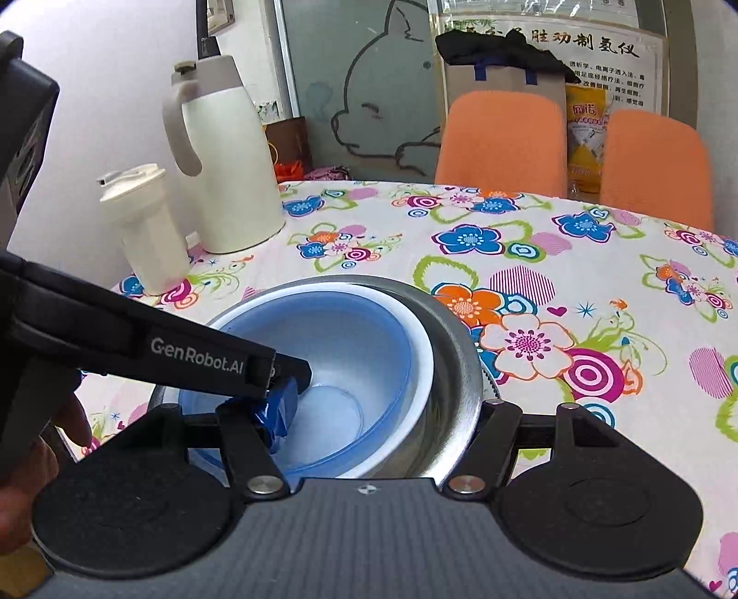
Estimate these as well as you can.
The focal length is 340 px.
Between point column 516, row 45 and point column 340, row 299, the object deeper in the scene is point column 516, row 45.
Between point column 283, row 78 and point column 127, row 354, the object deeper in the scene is point column 283, row 78.
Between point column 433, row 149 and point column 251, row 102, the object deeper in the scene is point column 433, row 149.
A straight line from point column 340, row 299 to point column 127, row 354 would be 98 mm long.
